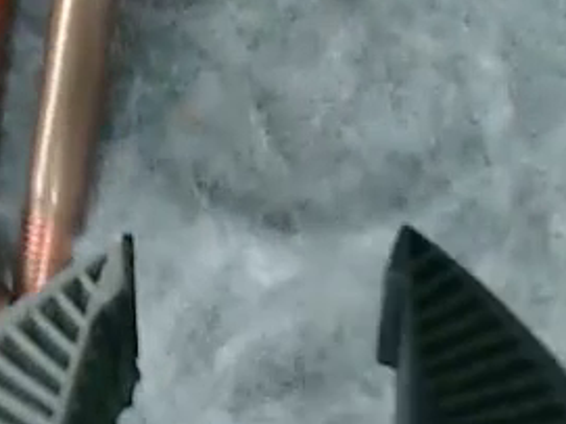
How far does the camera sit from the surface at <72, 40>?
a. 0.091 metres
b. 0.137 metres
b
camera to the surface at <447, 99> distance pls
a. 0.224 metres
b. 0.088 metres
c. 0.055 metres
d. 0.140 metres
d
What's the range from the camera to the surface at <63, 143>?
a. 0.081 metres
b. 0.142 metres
b
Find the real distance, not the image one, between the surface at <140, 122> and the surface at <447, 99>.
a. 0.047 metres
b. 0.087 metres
a
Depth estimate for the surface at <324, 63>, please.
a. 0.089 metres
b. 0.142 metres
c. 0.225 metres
b
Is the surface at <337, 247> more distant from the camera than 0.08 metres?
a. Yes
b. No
a
